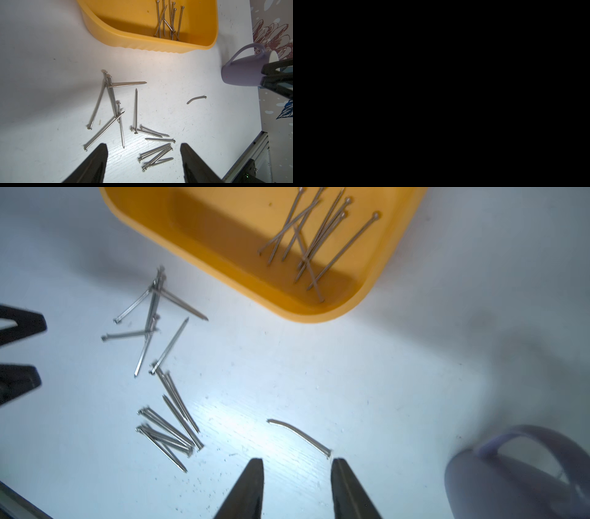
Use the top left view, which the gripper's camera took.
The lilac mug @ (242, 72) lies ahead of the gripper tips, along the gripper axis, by 8 in.
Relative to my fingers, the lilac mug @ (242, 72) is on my right.
